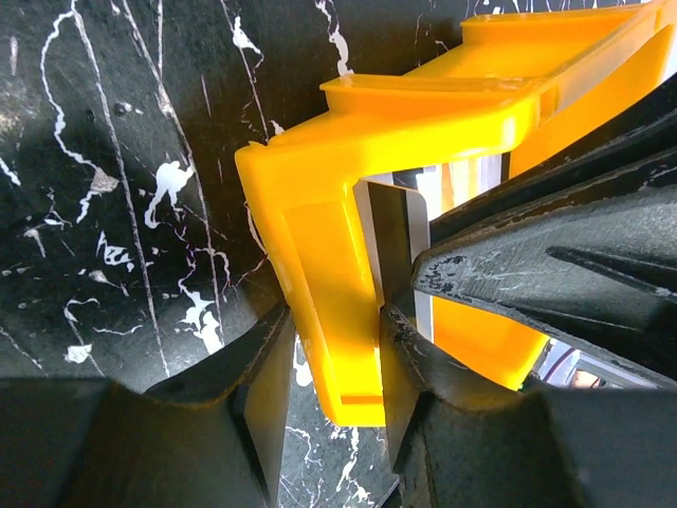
(1) From where this photo was taken, how far away is pixel (397, 91)?
Solution: about 0.11 metres
(2) How far off is pixel (415, 204) from whoever took this picture?
Solution: about 0.12 metres
(3) Compute the norm of the vector from pixel (262, 140) to pixel (54, 372).
Solution: about 0.09 metres
(4) Looking at this photo, what's the depth of pixel (71, 101)?
Solution: about 0.10 metres
(5) How far would I have to move to get from pixel (415, 204) to pixel (71, 101) in a straight line?
Solution: about 0.09 metres
(6) Determine whether pixel (416, 382) or pixel (54, 372) is closer to the camera.
Solution: pixel (416, 382)
